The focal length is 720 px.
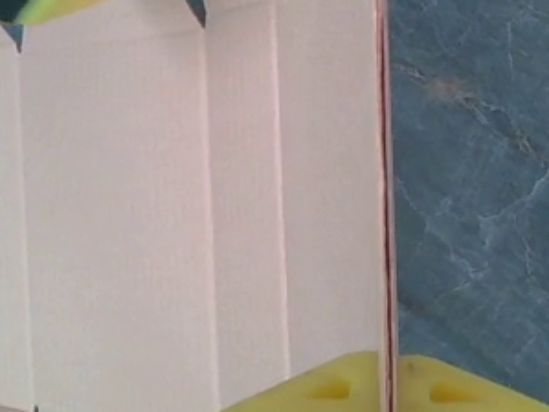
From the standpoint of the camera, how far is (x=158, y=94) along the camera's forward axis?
24.8 cm

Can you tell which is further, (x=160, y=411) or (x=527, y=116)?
(x=527, y=116)

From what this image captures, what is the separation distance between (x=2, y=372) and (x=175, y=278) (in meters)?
0.116

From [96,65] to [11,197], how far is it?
7.5cm

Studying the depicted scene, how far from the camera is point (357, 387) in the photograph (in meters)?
0.084

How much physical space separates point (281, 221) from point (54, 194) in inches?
4.79

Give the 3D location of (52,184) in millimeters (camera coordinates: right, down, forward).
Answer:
(-83, -9, 292)

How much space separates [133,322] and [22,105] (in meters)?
0.098

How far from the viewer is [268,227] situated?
212 mm

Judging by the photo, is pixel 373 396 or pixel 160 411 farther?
pixel 160 411

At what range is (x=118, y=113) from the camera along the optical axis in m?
0.262

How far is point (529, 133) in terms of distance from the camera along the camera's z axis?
0.316 m

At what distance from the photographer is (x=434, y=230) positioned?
31.9 centimetres

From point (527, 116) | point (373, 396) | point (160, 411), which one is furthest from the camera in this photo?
point (527, 116)

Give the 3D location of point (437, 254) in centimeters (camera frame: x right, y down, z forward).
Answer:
(7.3, 2.2, 31.8)

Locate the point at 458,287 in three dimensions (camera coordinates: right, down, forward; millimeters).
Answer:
(82, 37, 317)

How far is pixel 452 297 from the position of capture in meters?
0.317

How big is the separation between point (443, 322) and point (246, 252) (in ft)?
0.430

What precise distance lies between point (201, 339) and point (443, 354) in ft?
0.399

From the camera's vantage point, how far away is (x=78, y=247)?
0.288 meters

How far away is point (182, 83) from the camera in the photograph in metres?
0.240

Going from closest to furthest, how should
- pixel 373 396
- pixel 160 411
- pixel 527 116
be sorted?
1. pixel 373 396
2. pixel 160 411
3. pixel 527 116
